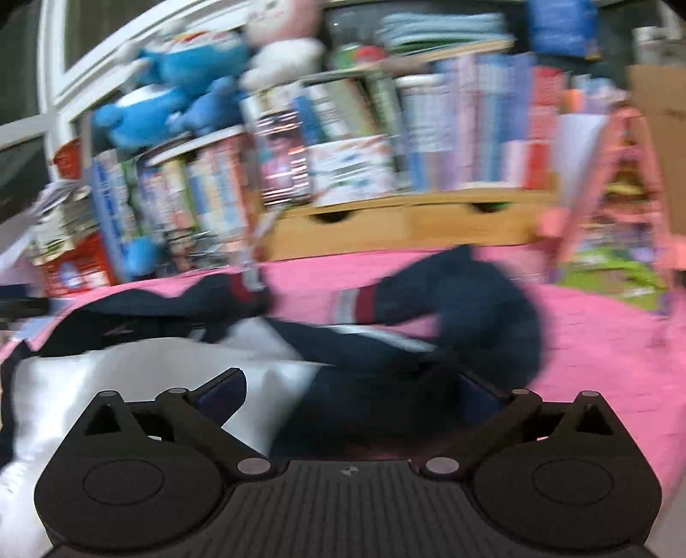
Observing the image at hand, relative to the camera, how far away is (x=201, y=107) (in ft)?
1.467

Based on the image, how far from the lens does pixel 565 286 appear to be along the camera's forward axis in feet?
1.068

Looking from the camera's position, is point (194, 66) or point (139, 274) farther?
point (139, 274)

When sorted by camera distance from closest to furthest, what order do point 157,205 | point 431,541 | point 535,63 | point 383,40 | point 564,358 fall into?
1. point 431,541
2. point 564,358
3. point 535,63
4. point 383,40
5. point 157,205

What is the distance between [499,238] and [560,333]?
0.734 feet

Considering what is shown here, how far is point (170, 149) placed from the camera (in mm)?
474

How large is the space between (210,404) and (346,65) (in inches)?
22.41

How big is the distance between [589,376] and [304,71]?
57.9 cm

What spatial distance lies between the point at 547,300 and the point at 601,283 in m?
0.082

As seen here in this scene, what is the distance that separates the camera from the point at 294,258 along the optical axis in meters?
0.518

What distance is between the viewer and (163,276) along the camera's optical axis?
0.562 meters

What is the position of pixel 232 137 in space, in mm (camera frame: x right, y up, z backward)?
(-187, 253, -447)

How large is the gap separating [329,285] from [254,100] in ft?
1.157

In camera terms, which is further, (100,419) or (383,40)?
(383,40)

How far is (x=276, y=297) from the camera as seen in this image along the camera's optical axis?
42.7cm

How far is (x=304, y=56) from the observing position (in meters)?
0.427

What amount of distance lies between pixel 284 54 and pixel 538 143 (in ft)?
1.455

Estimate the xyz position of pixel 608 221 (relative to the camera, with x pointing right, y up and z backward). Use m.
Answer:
(0.299, 0.086, -0.276)

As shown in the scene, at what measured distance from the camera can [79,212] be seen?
0.483 m

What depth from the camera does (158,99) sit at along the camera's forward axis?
428 millimetres

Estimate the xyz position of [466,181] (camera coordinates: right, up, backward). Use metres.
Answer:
(0.184, 0.180, -0.464)

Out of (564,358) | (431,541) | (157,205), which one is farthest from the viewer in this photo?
(157,205)

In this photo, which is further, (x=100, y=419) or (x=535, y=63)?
(x=535, y=63)
